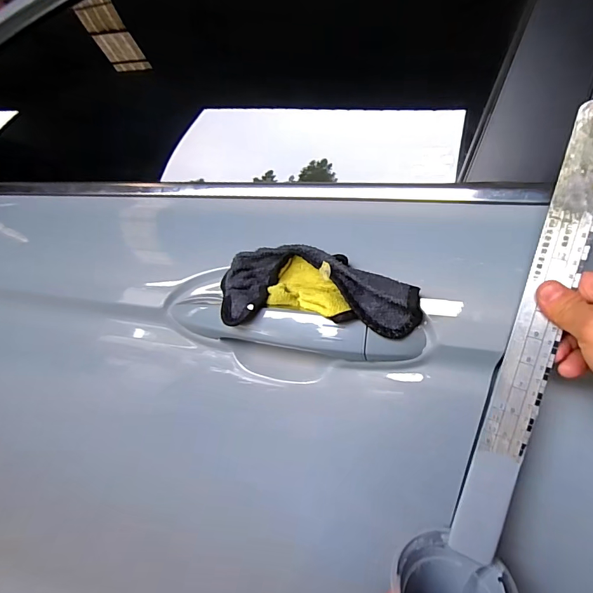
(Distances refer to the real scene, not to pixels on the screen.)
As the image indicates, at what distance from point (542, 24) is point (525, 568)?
499 millimetres

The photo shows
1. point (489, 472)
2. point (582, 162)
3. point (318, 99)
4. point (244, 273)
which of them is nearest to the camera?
point (582, 162)

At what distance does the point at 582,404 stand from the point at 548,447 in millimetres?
47

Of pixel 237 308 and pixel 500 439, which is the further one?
pixel 237 308

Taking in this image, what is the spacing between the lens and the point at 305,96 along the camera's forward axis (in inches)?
43.92

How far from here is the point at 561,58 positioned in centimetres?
35.8

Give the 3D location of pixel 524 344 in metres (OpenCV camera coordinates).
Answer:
(0.169, 0.036, 0.294)

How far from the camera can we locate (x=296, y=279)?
1.261 ft

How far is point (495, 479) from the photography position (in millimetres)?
305

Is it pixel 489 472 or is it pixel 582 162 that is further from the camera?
pixel 489 472

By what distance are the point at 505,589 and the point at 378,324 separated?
225mm

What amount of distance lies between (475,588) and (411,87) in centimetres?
107.2

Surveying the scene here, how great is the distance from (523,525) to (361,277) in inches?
10.23

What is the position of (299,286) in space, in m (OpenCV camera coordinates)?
(0.003, -0.010, 0.375)

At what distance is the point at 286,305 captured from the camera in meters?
0.365

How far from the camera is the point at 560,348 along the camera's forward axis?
0.284 m

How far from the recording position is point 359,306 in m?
0.336

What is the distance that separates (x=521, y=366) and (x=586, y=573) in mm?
205

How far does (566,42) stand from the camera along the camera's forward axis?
1.167ft

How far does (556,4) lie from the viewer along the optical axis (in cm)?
36.7

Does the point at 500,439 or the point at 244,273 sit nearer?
the point at 500,439

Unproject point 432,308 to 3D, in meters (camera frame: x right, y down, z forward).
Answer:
(0.371, 0.034, 1.092)

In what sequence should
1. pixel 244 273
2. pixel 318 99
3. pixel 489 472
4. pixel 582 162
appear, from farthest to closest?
pixel 318 99, pixel 244 273, pixel 489 472, pixel 582 162
